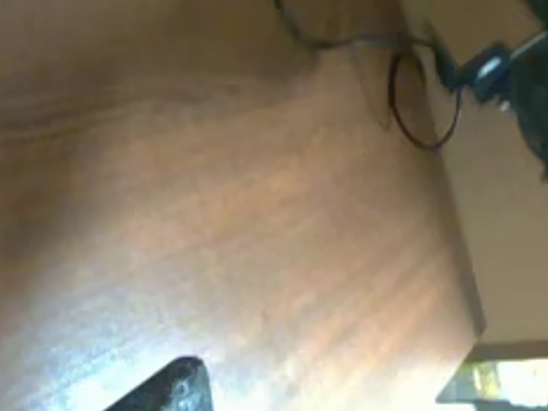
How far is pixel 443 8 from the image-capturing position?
91.0 centimetres

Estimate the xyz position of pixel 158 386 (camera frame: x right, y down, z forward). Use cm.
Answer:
(-1.2, 1.9, 9.0)

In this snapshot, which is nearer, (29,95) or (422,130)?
(29,95)

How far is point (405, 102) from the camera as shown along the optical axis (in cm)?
89.8

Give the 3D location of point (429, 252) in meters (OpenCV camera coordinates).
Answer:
(0.183, 0.056, 0.891)

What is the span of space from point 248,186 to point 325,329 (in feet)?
0.511

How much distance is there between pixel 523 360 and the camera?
3.144 feet

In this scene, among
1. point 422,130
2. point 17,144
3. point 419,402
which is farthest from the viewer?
point 422,130

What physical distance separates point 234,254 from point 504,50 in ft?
1.018

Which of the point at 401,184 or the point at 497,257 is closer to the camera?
the point at 401,184

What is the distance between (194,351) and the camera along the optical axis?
1.877 ft

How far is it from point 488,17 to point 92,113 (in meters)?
0.535

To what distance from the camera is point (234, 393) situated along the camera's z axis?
0.599 meters

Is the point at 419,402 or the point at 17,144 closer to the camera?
the point at 17,144

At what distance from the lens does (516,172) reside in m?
0.909

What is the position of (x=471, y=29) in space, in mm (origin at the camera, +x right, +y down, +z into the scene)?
(240, -215, 896)

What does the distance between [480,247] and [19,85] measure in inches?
25.28

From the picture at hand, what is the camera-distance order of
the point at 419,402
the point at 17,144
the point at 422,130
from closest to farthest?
the point at 17,144 → the point at 419,402 → the point at 422,130

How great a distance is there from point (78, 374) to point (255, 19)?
1.109ft

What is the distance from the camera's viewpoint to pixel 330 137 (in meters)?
0.757

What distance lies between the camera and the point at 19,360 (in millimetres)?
467

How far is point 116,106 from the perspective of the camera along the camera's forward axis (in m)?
0.547

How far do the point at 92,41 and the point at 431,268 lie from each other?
0.501m
